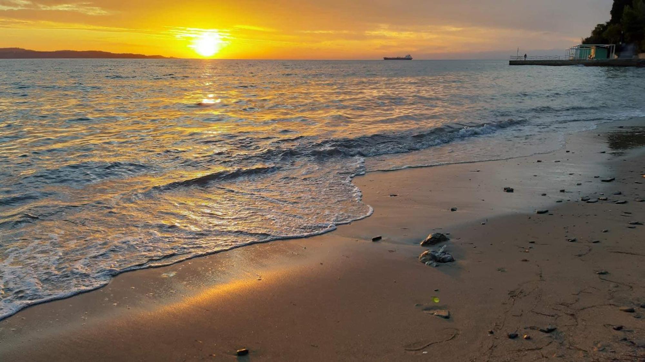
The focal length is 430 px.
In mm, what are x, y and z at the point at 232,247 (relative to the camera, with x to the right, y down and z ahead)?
(-1063, 789, 5117)

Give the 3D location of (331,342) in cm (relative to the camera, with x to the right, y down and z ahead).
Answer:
(7, 118, 318)

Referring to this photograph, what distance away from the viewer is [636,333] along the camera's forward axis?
306 centimetres

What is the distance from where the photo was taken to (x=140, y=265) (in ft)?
15.3

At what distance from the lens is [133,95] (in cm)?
2638

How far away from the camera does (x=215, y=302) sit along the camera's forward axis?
383 centimetres

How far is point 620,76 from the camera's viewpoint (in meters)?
44.7

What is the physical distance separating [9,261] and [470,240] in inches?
205

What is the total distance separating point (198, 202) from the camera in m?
6.92

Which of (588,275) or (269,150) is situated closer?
(588,275)

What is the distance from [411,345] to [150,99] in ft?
80.7

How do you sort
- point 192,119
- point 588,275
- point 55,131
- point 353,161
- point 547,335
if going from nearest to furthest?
point 547,335
point 588,275
point 353,161
point 55,131
point 192,119

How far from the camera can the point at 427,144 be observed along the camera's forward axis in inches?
488

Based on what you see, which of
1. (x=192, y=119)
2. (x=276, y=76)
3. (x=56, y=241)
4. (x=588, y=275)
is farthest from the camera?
(x=276, y=76)

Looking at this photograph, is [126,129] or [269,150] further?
[126,129]

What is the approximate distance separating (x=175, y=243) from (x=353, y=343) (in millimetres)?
2900

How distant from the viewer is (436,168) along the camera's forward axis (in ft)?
31.0

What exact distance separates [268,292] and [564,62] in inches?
3479

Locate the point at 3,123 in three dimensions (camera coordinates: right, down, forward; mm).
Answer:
(-10917, -1958, 14844)

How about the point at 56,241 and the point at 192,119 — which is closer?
the point at 56,241

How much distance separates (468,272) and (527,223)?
6.34 ft

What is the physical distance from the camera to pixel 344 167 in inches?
380

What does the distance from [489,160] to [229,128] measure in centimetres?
826
